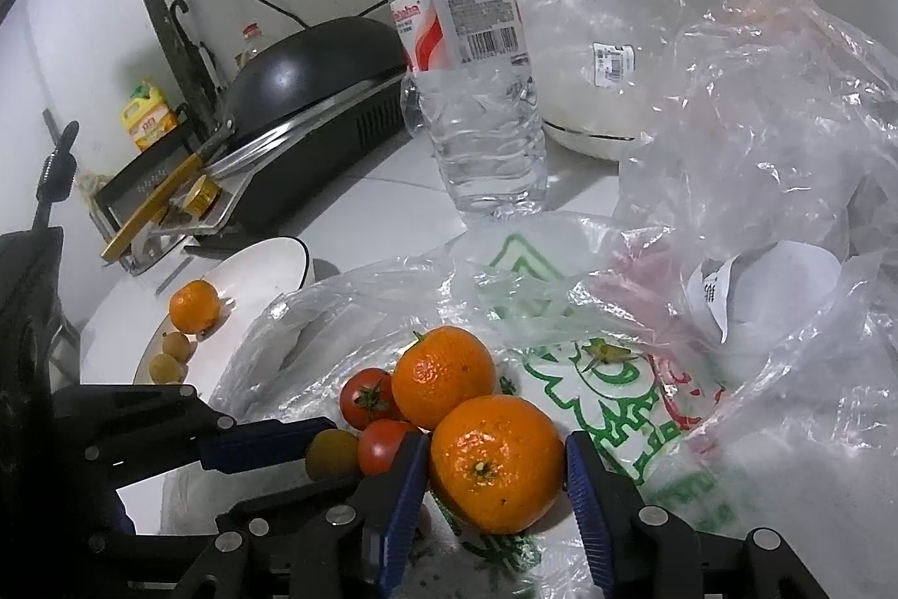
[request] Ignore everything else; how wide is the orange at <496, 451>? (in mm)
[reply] 42
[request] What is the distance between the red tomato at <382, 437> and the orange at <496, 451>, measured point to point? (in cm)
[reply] 5.2
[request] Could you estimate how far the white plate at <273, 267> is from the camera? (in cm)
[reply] 26.0
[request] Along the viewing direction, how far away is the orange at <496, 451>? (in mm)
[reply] 105
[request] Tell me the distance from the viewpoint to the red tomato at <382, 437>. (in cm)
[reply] 13.6
